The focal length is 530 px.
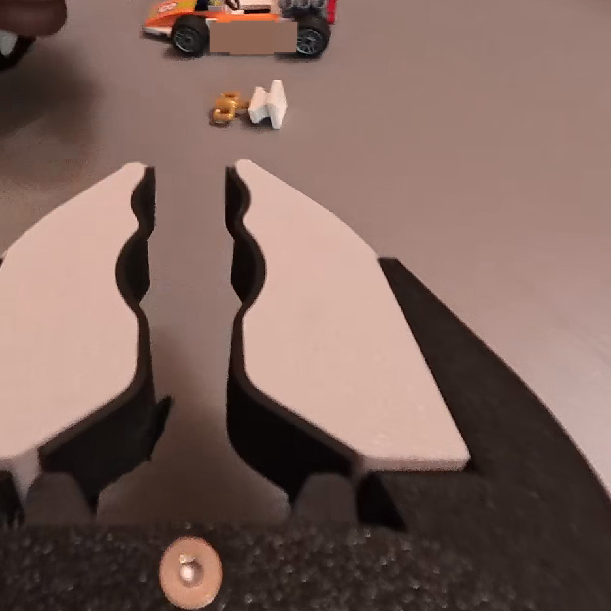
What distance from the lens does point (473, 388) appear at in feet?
0.268

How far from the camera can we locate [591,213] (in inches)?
8.55

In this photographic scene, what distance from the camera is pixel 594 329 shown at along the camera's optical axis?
7.74 inches

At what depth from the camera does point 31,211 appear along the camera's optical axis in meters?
0.216

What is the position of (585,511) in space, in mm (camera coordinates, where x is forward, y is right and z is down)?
(72, 29, 21)

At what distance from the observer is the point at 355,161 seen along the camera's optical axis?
9.00 inches

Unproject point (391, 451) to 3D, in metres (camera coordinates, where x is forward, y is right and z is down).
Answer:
(0.072, 0.009, 0.016)

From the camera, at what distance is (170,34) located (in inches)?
10.00

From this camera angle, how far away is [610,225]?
0.705ft

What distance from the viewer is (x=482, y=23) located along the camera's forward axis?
10.62 inches

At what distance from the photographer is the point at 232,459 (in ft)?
0.570

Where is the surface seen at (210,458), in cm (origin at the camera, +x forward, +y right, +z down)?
(17.4, -3.3, 4.5)
